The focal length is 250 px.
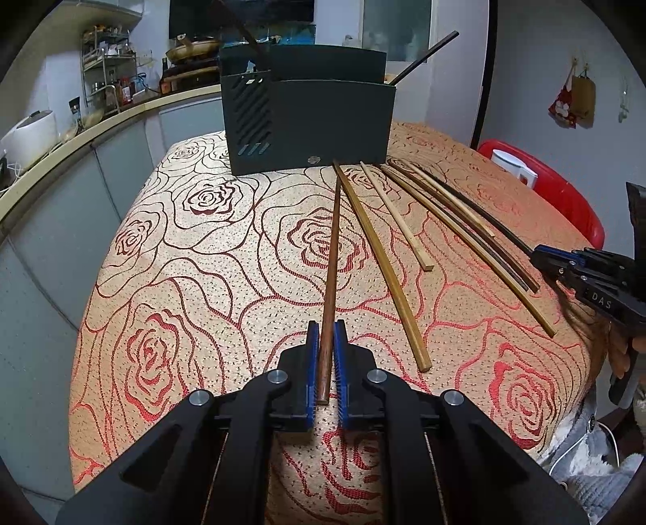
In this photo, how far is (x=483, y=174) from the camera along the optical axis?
342mm

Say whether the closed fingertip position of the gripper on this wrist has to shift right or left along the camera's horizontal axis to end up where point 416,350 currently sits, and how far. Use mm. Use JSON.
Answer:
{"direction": "right", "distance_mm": 52}

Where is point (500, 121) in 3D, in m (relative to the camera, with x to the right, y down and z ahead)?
(1.595, -1.308, 1.502)

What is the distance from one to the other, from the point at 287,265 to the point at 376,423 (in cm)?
12.5

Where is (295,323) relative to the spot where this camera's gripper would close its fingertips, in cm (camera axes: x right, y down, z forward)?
(-1.5, -0.3, 0.8)

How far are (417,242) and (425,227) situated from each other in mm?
32

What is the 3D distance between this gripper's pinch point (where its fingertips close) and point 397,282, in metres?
0.063

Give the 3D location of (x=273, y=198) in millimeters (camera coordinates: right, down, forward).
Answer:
(-49, -68, 236)

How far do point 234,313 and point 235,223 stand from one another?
0.095 metres

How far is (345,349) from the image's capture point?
0.099 metres

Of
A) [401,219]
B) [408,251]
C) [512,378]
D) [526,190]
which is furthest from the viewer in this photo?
[526,190]

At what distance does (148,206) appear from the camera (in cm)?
23.6

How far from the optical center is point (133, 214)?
0.224m

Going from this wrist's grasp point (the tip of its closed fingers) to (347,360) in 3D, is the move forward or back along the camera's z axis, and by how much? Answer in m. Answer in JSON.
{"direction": "back", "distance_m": 0.039}

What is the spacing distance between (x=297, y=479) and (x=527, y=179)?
89.3 cm

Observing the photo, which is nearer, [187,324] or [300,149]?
[187,324]

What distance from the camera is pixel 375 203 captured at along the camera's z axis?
0.237m

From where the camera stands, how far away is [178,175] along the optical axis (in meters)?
0.294

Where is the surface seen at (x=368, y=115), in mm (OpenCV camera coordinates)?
(57, -189, 263)

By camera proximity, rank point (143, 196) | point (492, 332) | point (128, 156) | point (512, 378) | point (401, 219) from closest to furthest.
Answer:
1. point (512, 378)
2. point (492, 332)
3. point (401, 219)
4. point (143, 196)
5. point (128, 156)

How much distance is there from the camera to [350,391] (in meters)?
0.074

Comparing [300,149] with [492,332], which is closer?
[492,332]

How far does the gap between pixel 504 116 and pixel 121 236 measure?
2.559m

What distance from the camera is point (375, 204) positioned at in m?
0.236

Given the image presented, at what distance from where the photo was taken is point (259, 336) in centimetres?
13.1

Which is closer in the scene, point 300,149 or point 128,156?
point 300,149

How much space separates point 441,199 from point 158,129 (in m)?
1.180
